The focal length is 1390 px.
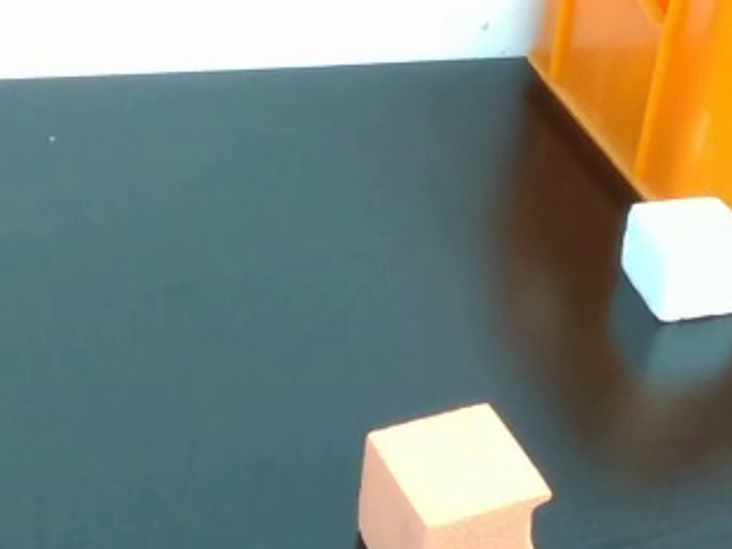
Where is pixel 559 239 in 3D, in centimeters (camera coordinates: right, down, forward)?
(7.3, -1.3, 52.5)

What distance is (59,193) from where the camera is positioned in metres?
0.523

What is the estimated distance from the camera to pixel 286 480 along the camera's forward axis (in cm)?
41.1

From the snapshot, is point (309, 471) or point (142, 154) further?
point (142, 154)

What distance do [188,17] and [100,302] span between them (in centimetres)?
17.0

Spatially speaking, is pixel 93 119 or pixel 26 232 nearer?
pixel 26 232

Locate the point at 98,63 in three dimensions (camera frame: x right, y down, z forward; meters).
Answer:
(-0.112, -0.089, 0.597)

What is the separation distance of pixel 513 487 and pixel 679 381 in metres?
0.121

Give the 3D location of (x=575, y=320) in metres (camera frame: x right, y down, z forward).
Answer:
(0.073, 0.016, 0.484)

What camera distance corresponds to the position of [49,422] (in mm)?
424

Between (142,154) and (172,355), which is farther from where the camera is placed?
(142,154)

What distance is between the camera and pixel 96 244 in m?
0.499

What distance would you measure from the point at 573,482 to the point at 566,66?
242 millimetres

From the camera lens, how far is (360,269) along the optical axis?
19.61 inches

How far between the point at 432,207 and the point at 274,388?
12.3 cm

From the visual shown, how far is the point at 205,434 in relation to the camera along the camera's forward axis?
0.424 m

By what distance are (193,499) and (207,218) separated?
14.3cm

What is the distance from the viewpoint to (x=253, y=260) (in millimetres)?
498

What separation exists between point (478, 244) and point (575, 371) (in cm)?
7.7

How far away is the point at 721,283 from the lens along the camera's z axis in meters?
0.488

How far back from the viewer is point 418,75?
0.622 meters

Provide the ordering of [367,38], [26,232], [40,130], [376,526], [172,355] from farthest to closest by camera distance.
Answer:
[367,38]
[40,130]
[26,232]
[172,355]
[376,526]

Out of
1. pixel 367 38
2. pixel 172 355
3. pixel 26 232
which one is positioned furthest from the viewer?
pixel 367 38
